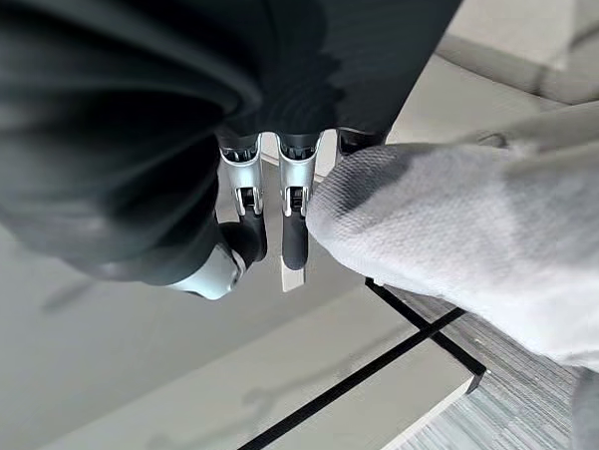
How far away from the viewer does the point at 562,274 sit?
0.080 metres

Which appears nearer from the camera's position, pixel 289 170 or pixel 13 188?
pixel 13 188

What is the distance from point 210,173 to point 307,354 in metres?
0.945

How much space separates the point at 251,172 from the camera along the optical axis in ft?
0.383

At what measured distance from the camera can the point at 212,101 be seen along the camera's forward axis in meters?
0.057

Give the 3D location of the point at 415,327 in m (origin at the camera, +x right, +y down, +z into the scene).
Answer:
(0.360, 0.322, 0.986)

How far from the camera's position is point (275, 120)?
3.25 inches

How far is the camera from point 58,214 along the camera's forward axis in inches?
2.11

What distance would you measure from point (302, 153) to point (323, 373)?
901 mm

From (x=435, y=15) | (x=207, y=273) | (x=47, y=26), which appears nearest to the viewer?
(x=47, y=26)

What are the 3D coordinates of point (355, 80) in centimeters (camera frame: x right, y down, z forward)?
(1.3, -3.4, 7.7)

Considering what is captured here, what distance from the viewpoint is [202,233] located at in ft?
0.250

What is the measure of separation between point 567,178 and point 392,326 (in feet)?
3.267

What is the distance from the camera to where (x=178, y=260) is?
7.4 cm

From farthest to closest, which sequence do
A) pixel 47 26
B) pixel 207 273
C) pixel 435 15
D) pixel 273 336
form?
pixel 273 336, pixel 207 273, pixel 435 15, pixel 47 26

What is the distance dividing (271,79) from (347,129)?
0.034 m

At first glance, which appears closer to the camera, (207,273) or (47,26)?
(47,26)

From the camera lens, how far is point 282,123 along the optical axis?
85mm

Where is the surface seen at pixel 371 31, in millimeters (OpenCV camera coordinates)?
(14, -37, 63)

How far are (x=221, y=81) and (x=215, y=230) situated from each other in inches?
1.53

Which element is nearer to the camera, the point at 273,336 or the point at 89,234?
the point at 89,234

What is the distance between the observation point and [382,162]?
92mm

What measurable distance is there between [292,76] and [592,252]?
8.0 cm
